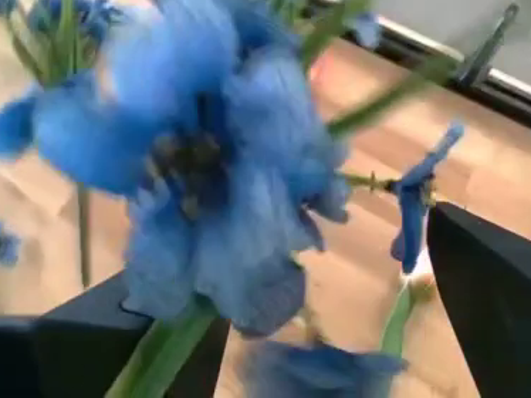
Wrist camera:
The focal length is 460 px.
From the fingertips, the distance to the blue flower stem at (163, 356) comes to 6cm.
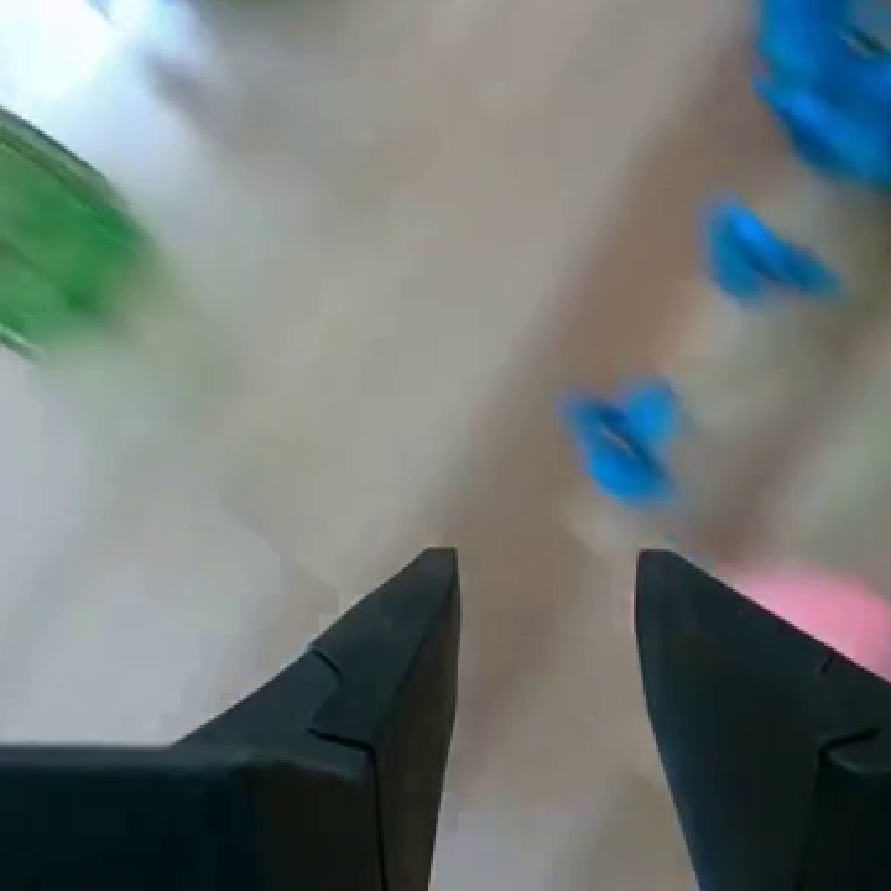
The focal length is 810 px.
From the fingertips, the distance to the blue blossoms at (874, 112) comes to 17cm.
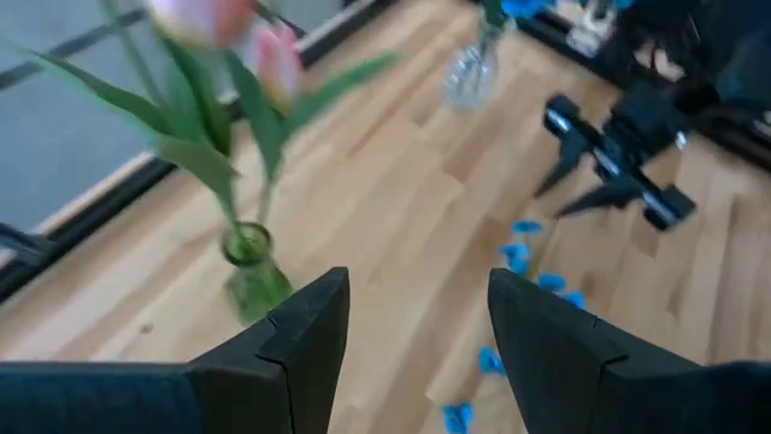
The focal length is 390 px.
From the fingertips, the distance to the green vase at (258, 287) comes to 26cm.
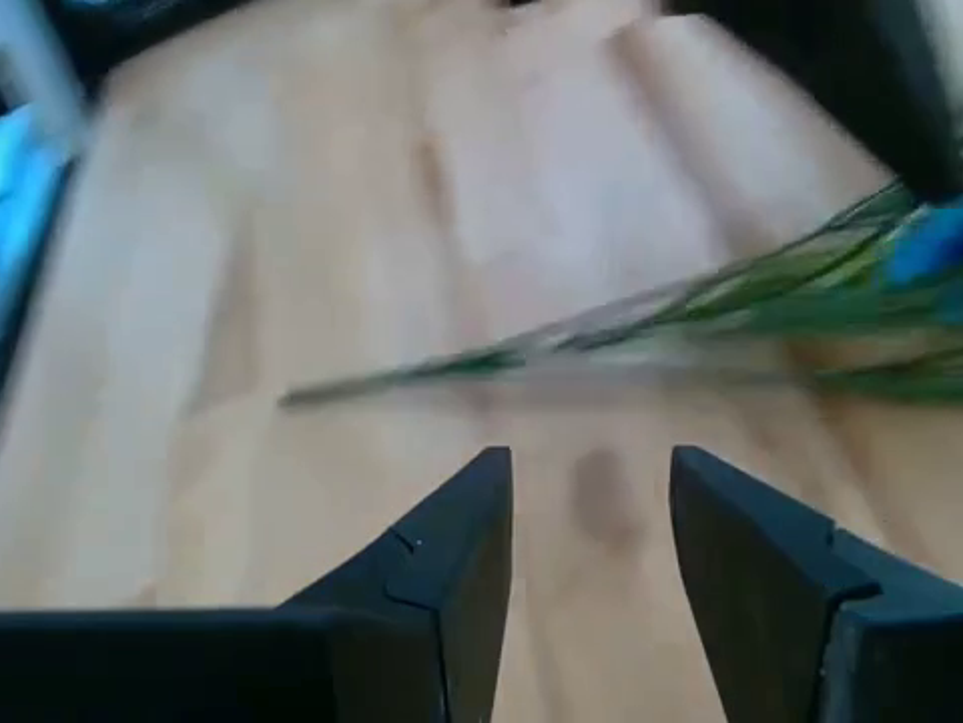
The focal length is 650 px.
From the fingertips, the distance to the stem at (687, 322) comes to 11cm.
